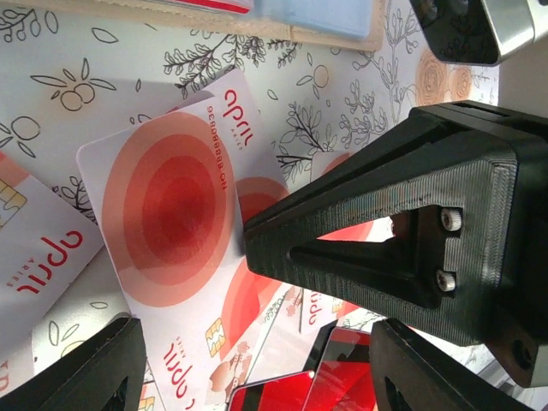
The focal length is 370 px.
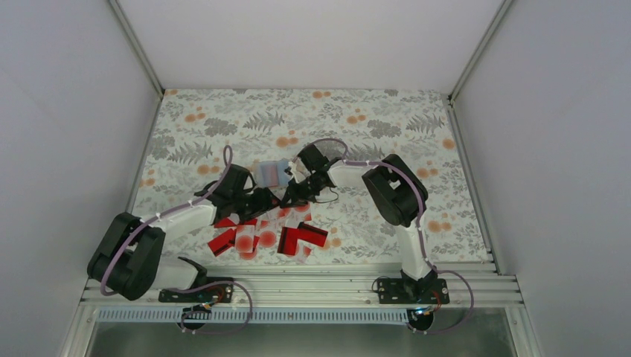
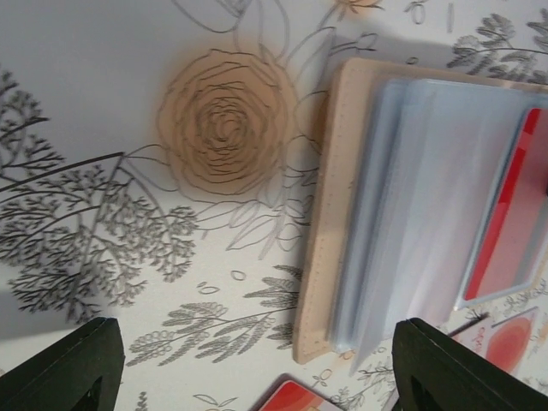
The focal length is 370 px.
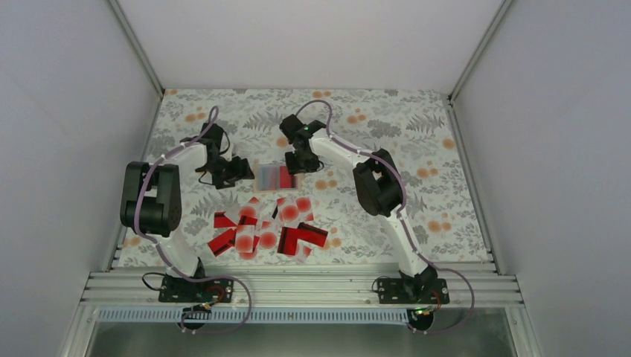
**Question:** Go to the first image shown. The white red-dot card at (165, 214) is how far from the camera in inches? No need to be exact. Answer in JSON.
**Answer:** {"estimate_in": 4}

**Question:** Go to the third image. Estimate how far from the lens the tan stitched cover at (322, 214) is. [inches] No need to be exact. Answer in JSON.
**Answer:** {"estimate_in": 5}

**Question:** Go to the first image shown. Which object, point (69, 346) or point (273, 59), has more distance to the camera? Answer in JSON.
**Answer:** {"estimate": "point (273, 59)"}

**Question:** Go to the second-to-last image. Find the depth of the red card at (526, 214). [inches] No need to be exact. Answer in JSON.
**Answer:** {"estimate_in": 7}

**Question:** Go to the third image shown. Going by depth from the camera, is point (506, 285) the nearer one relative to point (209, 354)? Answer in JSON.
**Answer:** {"estimate": false}

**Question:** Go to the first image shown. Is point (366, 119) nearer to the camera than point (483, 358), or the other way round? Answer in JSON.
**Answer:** {"estimate": "point (366, 119)"}

